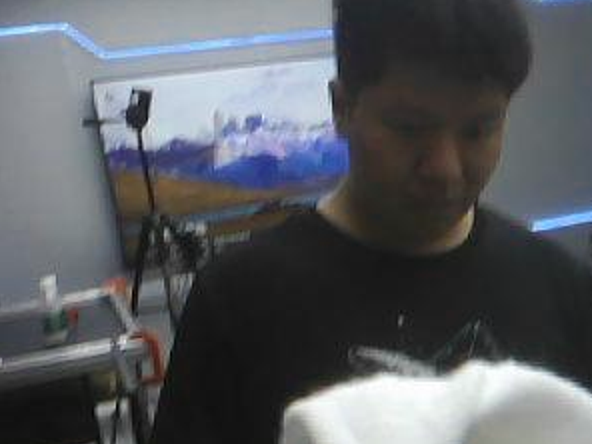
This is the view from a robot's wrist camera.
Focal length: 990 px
<question>How much larger is the depth of the point at x=81, y=37 than that of the point at x=41, y=411?</question>
<answer>3.25 m</answer>
<question>What distance is the point at x=95, y=81 from the camera at?</question>
<answer>6.08 m</answer>
<question>So which is further, the point at x=537, y=93 or the point at x=349, y=335?</question>
<answer>the point at x=537, y=93</answer>
